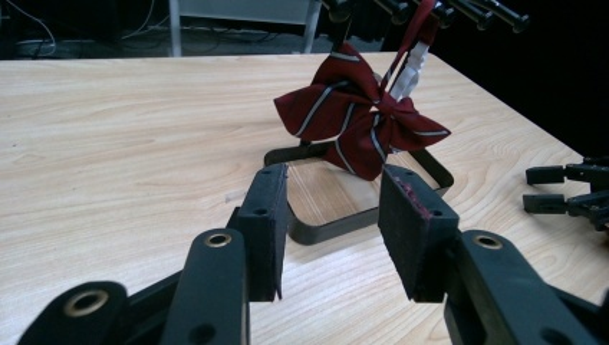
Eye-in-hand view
**Is the white clasp @ (410, 71) at less than 0.12 meters from the camera? True or false?**
false

**Depth estimate for the spot at (290, 97), please. Give it in meters. Number only.**
0.262

**What's the distance from my viewpoint to the spot at (356, 20)? Give it in meters. Number only.**
2.385

**From the camera, how far is the spot at (361, 187)? Give it in meters. Number only.**
0.333

**What's the z-distance of the spot at (19, 39) from the camera? Give it in meters. Number only.**
1.453

**Where along the depth axis is the spot at (540, 177), counting from the camera? Give it in meters. Number only.**
0.411

**Tell me which of the spot at (61, 151) and the spot at (32, 45) is more distant from the lens.**
spot at (32, 45)

**The spot at (290, 97) is how far from the spot at (32, 45)? Give it in meters. Number only.**
1.862

